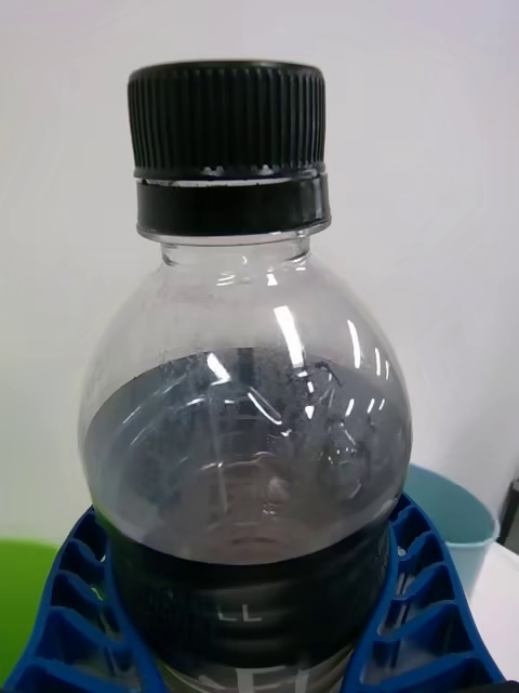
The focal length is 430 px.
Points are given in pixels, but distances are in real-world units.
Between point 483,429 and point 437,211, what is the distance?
62.8 centimetres

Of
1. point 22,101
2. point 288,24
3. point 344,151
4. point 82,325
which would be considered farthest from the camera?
point 344,151

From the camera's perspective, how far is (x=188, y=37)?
309mm

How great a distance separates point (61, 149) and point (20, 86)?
0.04 metres

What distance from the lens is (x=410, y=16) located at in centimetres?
45.3

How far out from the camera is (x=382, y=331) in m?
0.58

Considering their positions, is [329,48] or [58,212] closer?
[58,212]

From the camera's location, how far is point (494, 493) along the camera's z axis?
122.5 cm

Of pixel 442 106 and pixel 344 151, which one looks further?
pixel 442 106

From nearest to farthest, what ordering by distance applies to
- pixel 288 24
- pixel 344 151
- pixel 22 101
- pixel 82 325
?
pixel 22 101 → pixel 82 325 → pixel 288 24 → pixel 344 151

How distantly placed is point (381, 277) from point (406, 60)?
24.2 centimetres

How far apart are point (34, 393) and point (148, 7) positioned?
0.921 feet

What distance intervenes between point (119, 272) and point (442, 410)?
2.257 feet

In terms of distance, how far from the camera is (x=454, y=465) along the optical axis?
3.082ft

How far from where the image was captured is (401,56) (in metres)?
0.46

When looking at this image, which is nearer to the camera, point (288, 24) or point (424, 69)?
point (288, 24)

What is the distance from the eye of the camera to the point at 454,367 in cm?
78.5

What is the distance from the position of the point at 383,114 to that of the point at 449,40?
14.7 cm

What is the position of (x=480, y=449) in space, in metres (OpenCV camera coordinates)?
(0.543, 0.246, 1.029)

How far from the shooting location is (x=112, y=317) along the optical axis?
0.33 metres

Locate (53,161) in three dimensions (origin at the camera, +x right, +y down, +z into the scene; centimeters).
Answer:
(-13.4, -12.3, 27.7)

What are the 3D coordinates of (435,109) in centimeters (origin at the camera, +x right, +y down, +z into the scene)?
(22.1, -29.7, 52.4)

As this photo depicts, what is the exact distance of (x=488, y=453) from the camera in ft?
3.52
